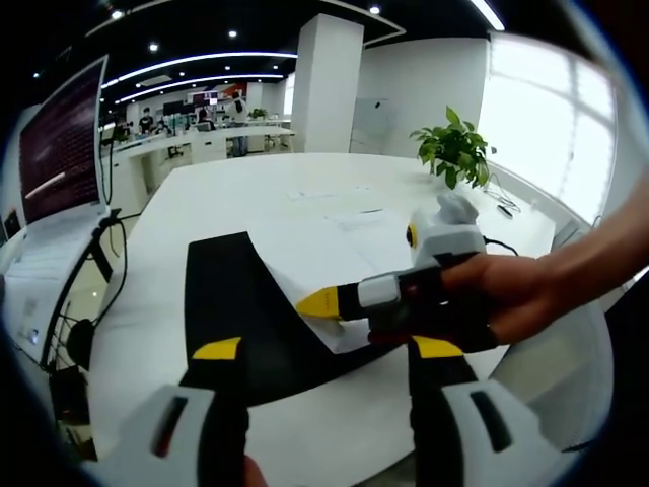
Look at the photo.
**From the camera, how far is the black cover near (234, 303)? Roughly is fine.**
about 0.3 metres

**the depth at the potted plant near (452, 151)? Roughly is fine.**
about 0.7 metres

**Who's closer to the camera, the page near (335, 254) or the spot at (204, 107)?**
the page near (335, 254)

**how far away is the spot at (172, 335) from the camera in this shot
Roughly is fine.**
about 0.2 metres

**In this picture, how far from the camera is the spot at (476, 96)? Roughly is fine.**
about 1.6 metres

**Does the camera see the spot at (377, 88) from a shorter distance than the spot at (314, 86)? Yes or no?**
no

